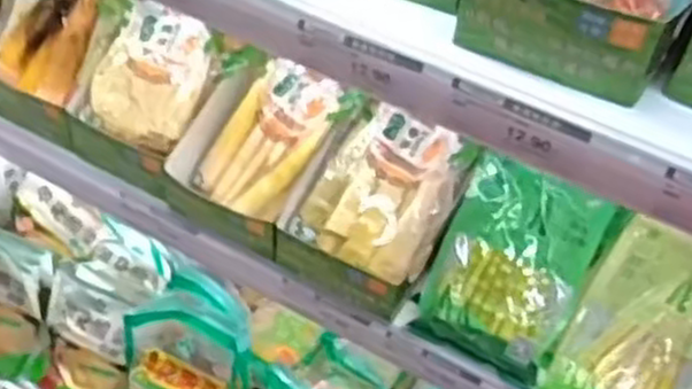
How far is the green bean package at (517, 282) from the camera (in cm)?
84.0
